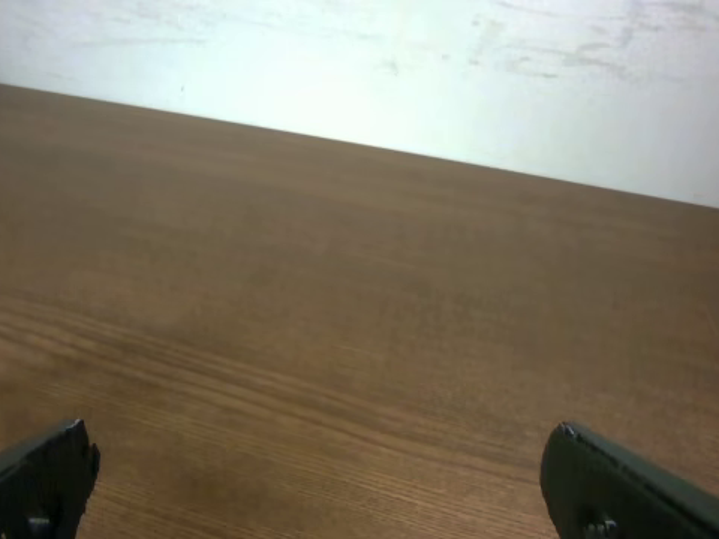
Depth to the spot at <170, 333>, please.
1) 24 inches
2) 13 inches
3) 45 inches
2) 13 inches
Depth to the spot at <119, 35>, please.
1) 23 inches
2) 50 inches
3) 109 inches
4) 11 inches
1) 23 inches
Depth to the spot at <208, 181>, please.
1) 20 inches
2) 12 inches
1) 20 inches
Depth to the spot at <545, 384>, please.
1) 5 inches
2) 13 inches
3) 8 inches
2) 13 inches
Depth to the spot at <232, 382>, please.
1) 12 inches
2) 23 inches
1) 12 inches
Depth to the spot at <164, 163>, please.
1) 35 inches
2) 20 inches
2) 20 inches
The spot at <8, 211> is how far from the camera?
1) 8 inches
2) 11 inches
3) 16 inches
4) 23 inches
3) 16 inches
